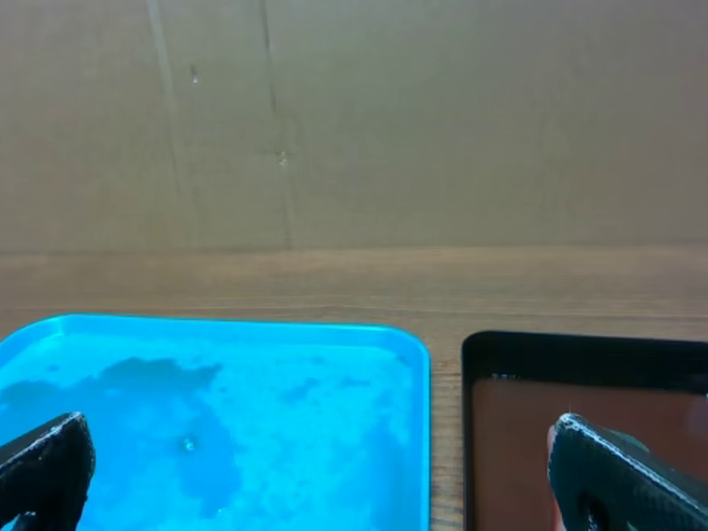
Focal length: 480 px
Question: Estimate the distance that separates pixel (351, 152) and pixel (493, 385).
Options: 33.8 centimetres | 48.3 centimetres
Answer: 33.8 centimetres

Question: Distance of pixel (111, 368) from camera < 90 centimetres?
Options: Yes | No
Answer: Yes

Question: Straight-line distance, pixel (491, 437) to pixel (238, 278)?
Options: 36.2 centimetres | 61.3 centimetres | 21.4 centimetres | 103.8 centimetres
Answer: 36.2 centimetres

